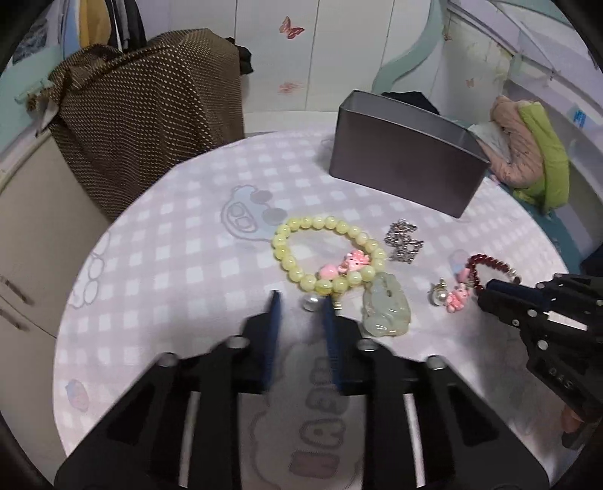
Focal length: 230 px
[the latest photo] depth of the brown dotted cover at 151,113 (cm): 38.3
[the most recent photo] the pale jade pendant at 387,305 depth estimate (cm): 12.6
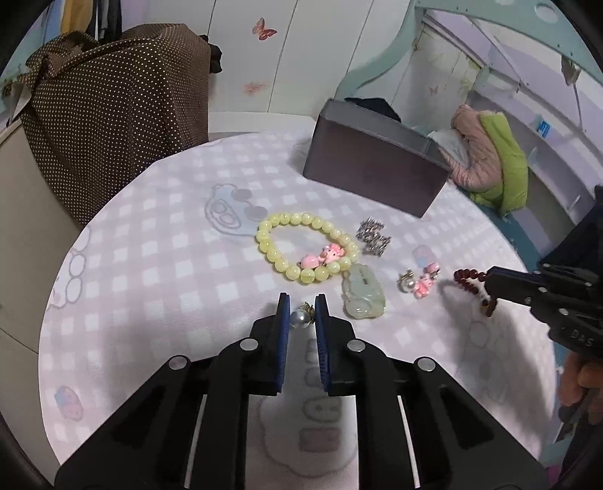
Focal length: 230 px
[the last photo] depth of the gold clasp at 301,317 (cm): 12.9
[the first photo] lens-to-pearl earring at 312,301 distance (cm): 13.2
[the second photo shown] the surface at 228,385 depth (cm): 5.8
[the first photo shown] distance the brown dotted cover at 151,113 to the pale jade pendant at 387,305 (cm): 57.4
